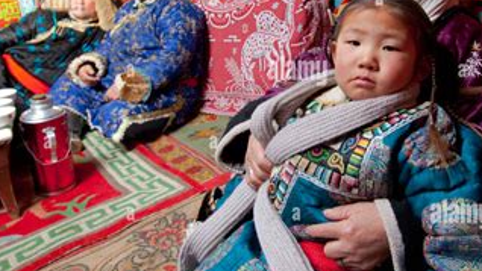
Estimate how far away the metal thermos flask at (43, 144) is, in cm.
149.9
